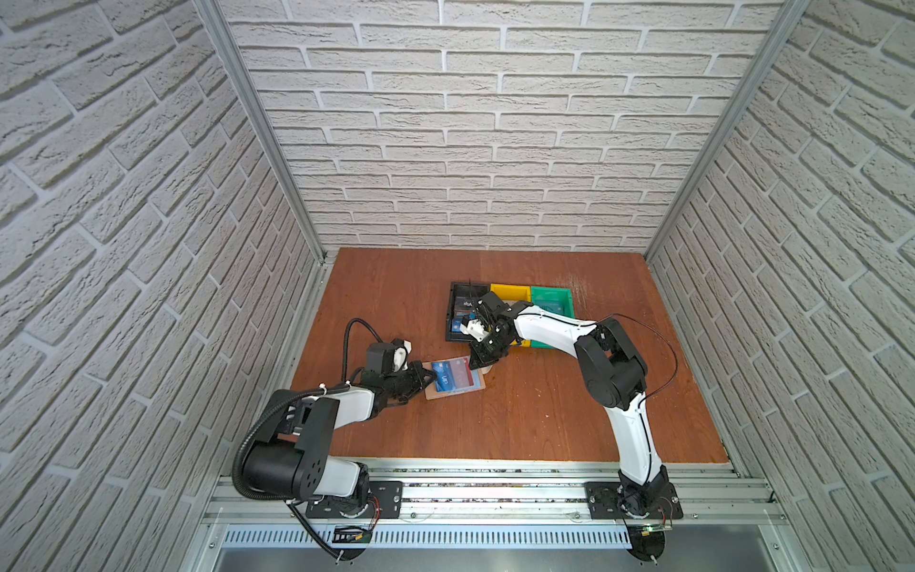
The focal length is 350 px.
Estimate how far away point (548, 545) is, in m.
0.711
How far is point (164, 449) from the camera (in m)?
0.627
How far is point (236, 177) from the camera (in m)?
0.823
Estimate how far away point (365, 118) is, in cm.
91.1
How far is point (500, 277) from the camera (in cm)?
119.1
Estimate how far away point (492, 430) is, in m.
0.856
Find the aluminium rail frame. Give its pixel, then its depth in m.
(595, 504), 0.750 m
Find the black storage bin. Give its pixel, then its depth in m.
(462, 296), 1.096 m
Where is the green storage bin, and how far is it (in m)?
(556, 299), 1.186 m
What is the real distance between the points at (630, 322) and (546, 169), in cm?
61.1
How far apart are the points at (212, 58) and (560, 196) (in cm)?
94.0
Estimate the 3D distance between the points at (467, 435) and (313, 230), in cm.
84.2
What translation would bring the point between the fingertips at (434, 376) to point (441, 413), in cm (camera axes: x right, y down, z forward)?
1.9, 8.5, -3.5
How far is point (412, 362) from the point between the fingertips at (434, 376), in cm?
11.3
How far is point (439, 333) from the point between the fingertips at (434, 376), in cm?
14.8
